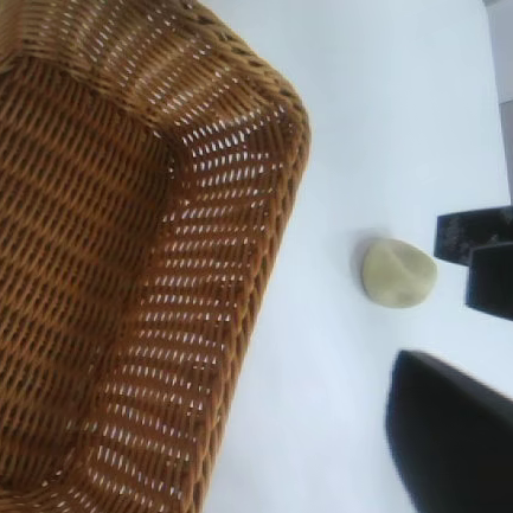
I'm curious, is the pastry narrower than 45 mm?
Answer: No
Would carrying the basket @ <69, 273> to the pastry move it farther from the camera or closer to the camera?
Answer: Farther
Tell me: right or left, which way does the basket @ <69, 273> have to move to be centred across the width of the photo?
Answer: Right
hey, in this photo is the basket @ <69, 273> on the left or right side of the pastry?
Answer: Left
